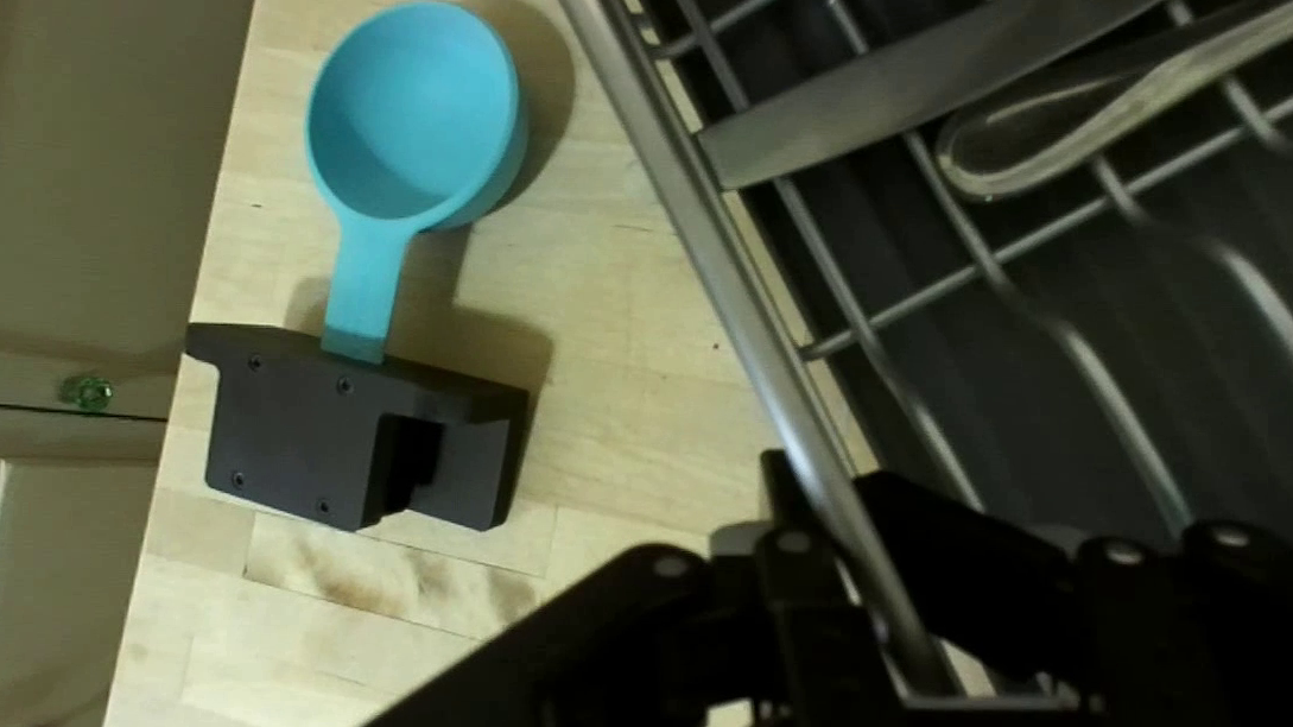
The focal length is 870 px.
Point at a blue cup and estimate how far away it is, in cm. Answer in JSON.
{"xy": [414, 113], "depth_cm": 28.0}
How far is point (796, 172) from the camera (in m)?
0.231
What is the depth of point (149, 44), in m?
0.673
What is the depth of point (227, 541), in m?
0.300
